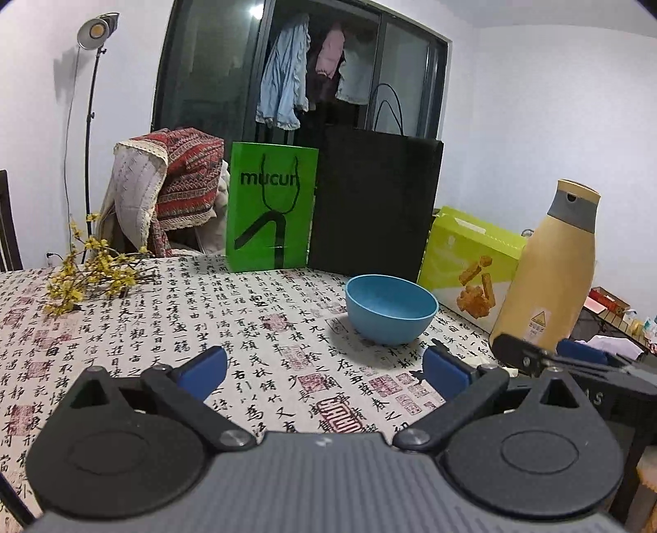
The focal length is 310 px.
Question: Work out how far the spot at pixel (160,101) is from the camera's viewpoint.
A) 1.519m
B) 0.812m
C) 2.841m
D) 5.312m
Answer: A)

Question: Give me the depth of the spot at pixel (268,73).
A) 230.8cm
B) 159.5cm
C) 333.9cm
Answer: A)

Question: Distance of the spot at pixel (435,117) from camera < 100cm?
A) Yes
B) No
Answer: B)

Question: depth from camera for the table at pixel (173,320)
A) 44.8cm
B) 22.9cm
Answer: A)

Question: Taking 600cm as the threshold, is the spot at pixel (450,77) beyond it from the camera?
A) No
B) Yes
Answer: A)

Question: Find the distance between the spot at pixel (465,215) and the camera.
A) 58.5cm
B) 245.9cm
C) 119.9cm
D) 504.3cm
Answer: A)

